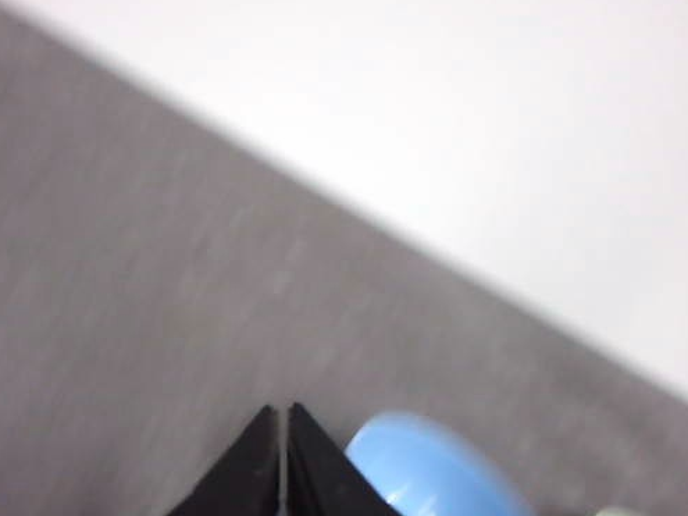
From the jaws, how far left or right is the blue bowl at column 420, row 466? In m, please. A rough figure will do. Answer: right: 0.08 m
How far away from the viewer does the blue bowl sit? In m, please. A rough figure will do. Answer: 0.37 m
which way in the cam pic up or down so the jaws face the blue bowl Answer: down
